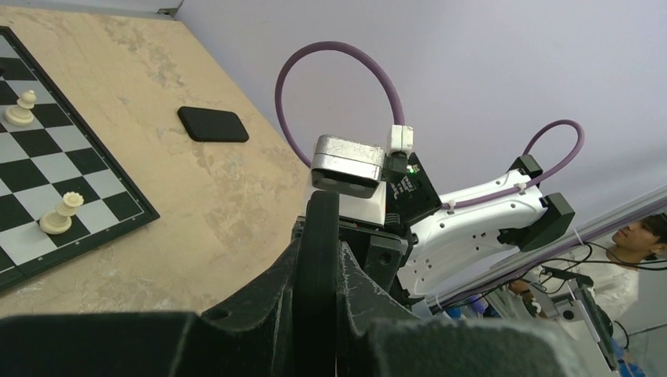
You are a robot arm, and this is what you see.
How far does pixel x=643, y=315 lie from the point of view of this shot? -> approximately 256.6 cm
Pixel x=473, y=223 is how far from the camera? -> approximately 39.5 cm
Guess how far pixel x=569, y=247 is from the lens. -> approximately 78.3 cm
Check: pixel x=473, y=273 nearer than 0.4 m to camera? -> no
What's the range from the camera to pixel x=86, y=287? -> approximately 36.0 cm
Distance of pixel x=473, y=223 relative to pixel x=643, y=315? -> approximately 321.1 cm
